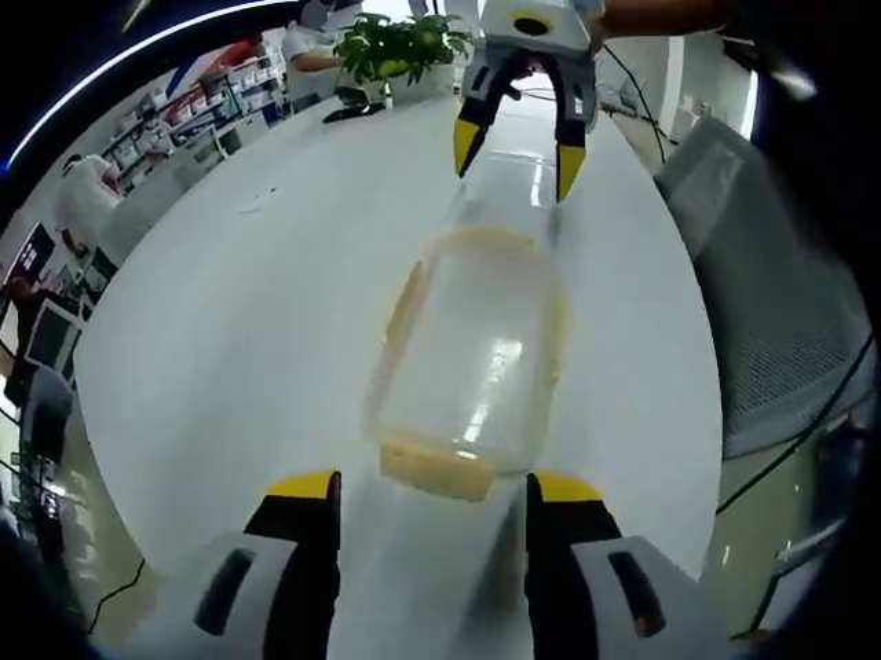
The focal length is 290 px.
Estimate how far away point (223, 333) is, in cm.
22.5
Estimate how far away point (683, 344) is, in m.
0.174
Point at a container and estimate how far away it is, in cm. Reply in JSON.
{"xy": [457, 409], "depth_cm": 17.1}
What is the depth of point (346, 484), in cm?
15.2
